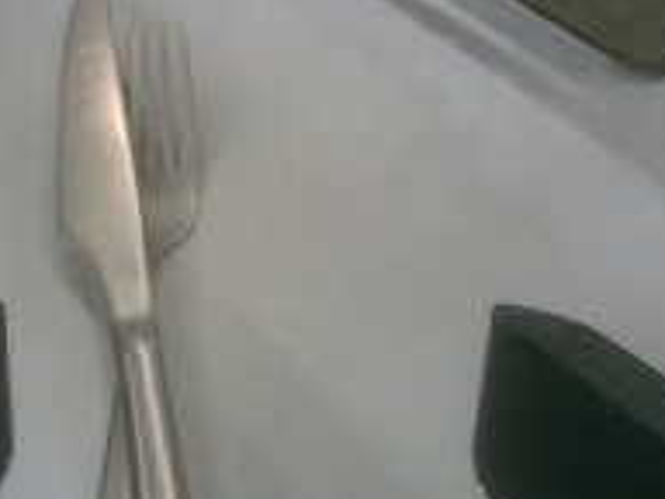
| closest between the fork located at (164,143) and the knife located at (109,209) | the knife |
| depth at the point at (199,22) | 24.3 cm |
| the point at (178,407) or the point at (81,71) farther away | the point at (81,71) |
